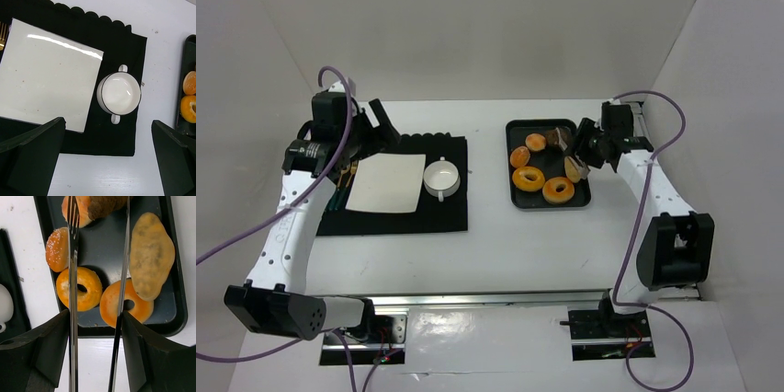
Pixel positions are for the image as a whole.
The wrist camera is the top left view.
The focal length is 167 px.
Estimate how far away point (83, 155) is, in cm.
42.8
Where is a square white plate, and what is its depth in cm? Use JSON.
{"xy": [42, 74], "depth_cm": 38.4}
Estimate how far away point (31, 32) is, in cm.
37.1
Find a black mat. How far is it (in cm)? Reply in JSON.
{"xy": [118, 46], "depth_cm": 45.6}
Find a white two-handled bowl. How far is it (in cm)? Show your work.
Location: (119, 93)
Edges: (106, 76), (131, 111)
Size in pixels = √((131 − 106)² + (111 − 76)²) = 43 px
Physical size ≈ 10.7 cm
Distance from the camera = focal length × physical size / size in pixels = 167 × 10.7 / 43 = 41.6 cm
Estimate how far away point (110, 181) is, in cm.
45.3
